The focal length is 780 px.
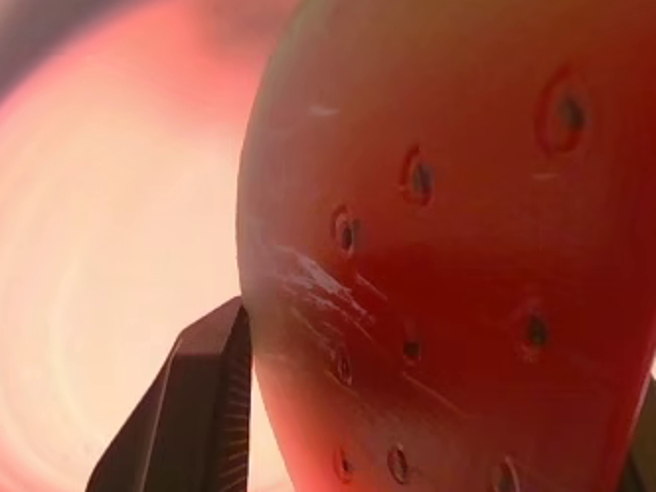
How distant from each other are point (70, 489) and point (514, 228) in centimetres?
15.9

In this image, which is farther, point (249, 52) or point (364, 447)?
point (249, 52)

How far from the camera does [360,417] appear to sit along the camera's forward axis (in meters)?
0.105

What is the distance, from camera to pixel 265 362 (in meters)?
0.125

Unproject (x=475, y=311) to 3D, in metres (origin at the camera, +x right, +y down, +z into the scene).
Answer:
(0.015, 0.007, 0.082)

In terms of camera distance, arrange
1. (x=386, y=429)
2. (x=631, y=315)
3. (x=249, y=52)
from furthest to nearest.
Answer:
(x=249, y=52)
(x=386, y=429)
(x=631, y=315)

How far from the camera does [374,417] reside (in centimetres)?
10.2

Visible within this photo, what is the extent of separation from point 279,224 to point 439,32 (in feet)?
0.134

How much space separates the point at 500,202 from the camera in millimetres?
75

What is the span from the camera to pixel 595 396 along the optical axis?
0.073 m

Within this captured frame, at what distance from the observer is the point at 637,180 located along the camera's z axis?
0.213 feet

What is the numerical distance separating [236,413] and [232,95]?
7.6 centimetres

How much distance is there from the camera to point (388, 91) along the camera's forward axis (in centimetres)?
8.5

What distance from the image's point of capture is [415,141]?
8.3cm

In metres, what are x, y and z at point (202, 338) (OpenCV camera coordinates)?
(-0.018, 0.013, 0.111)

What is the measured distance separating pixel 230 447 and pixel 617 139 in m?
0.059

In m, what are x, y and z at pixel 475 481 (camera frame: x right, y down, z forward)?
(0.017, 0.027, 0.089)

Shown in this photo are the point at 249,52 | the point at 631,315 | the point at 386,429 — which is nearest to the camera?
the point at 631,315

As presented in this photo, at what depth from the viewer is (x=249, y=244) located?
0.389 feet

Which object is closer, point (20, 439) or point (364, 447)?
point (364, 447)

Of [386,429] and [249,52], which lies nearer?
[386,429]
